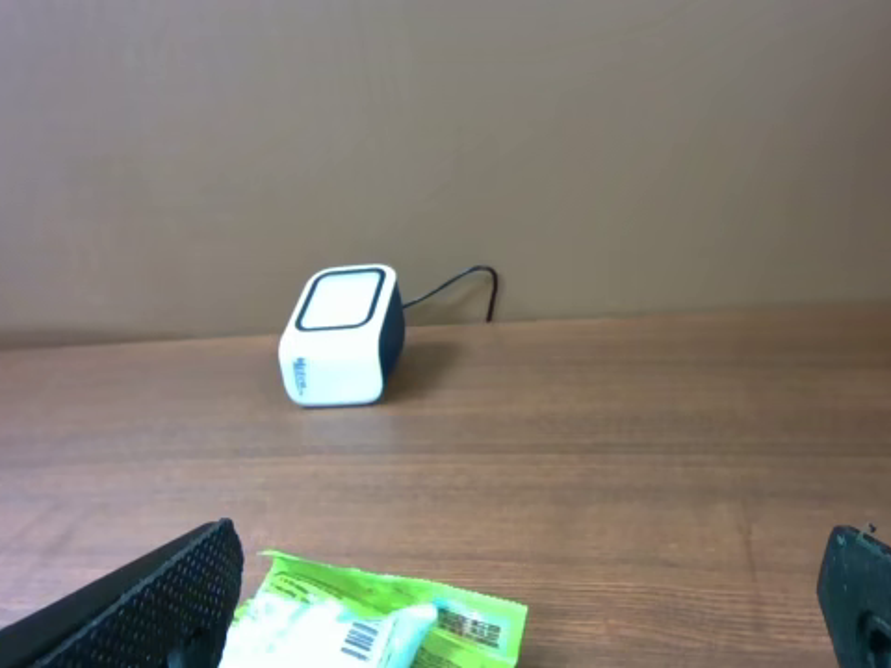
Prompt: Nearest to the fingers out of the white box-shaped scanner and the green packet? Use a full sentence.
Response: Of the green packet and the white box-shaped scanner, the fingertips are closer to the green packet.

